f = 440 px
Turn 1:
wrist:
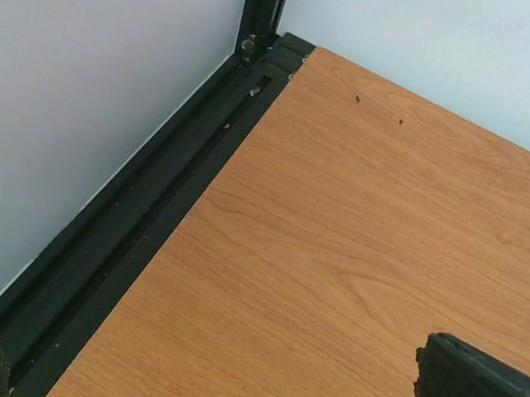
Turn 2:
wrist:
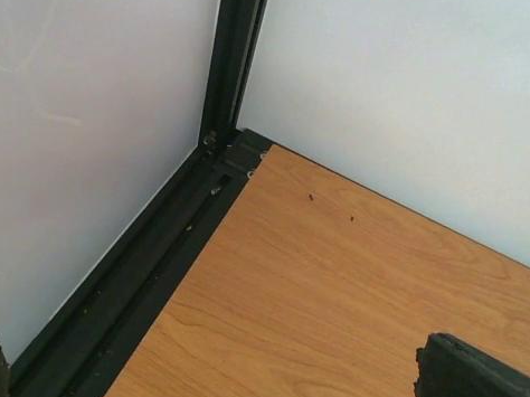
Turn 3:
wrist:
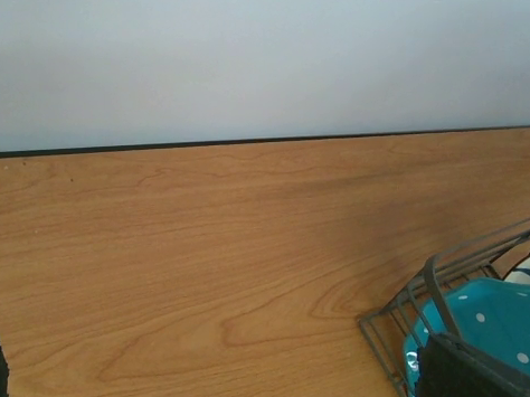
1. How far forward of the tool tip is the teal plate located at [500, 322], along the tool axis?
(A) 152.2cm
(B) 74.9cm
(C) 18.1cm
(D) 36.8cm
(C)
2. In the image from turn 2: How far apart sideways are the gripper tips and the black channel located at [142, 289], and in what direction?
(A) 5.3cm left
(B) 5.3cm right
(A)
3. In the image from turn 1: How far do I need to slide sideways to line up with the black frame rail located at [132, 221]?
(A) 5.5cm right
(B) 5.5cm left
(B)
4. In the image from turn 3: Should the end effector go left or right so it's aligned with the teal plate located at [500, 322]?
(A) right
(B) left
(A)
